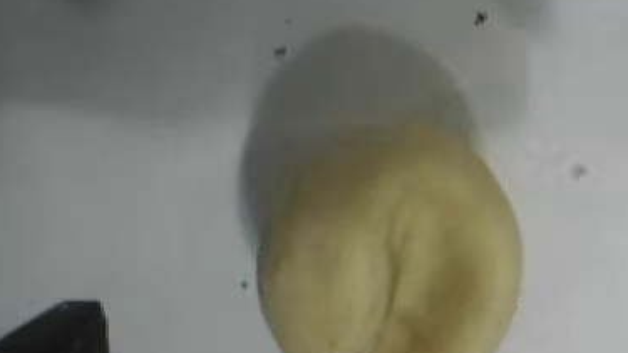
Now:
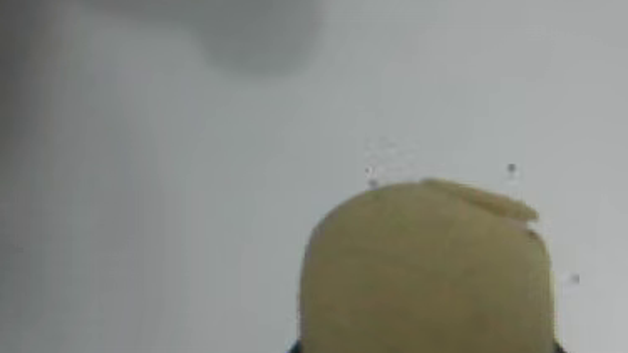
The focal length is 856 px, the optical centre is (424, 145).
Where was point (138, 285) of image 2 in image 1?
out of view
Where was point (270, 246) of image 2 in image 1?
[90, 141]
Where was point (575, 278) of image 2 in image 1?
[537, 153]
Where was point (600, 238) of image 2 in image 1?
[570, 92]
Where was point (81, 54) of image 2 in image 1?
out of view
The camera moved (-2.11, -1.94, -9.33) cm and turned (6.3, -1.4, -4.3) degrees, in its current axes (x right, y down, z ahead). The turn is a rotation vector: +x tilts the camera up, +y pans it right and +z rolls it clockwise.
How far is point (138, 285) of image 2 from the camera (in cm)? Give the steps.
Same point in image 1: out of view, so can't triangulate
Depth by eye ≈ 30.2 cm
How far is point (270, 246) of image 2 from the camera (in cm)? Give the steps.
Same point in image 1: (90, 141)
Lens distortion: small
With the camera's turn undone = (90, 141) rotated by (-6.3, 1.4, 4.3) degrees = (110, 211)
Parallax in x = 110 - 270 = -160 px
Pixels from centre = 110 - 424 = -314 px
Depth = (focal length * move right - pixels from centre * move ahead) / parallax = (856 * (-2.11) - (-314) * (-9.33)) / (-160) = (-1806.16 - 2929.62) / (-160) = -4735.78 / (-160) = 29.6 cm
